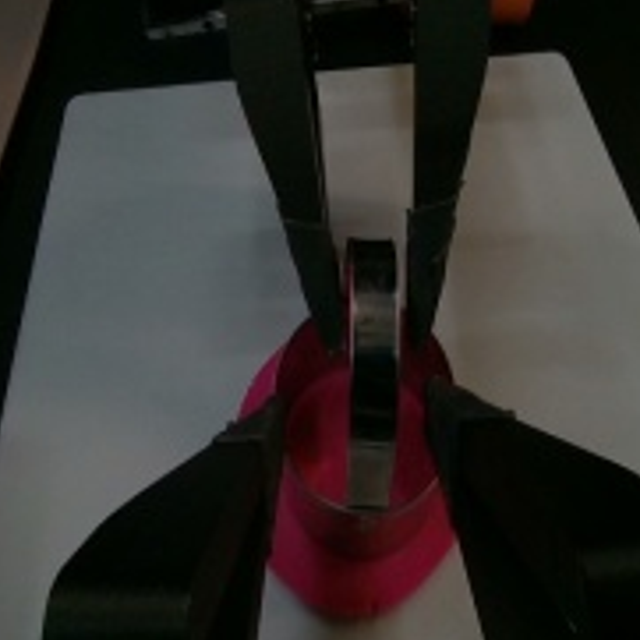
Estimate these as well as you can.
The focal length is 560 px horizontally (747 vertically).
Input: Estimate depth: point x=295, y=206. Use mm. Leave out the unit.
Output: 165
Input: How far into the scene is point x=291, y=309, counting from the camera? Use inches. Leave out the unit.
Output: 9.2
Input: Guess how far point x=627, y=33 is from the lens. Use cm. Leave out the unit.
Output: 31.3
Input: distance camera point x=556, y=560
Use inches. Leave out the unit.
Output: 3.0
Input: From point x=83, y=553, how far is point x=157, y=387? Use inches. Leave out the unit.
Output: 5.6
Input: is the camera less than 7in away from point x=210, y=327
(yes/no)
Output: No.
